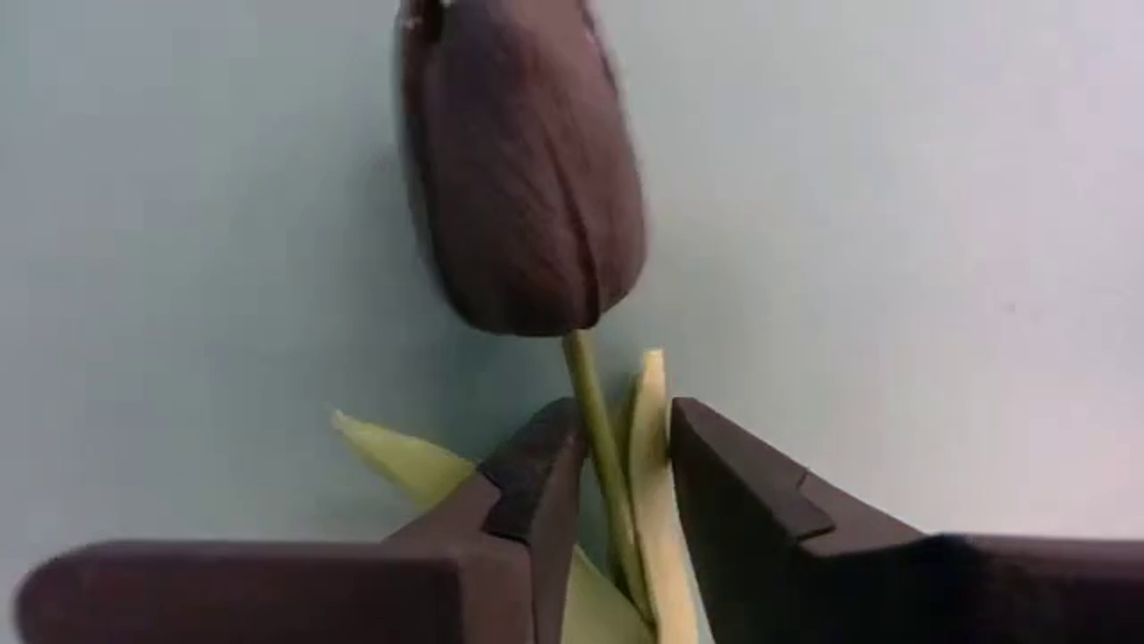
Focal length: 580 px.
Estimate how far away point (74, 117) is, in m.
0.073
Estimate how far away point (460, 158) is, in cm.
6.4
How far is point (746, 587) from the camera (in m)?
0.070
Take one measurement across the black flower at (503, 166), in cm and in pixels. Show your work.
True span ≈ 2.8 cm
Edge pixels: (405, 172), (635, 158)
Apparent span = √((635 − 405)² + (172 − 158)²) = 230 px
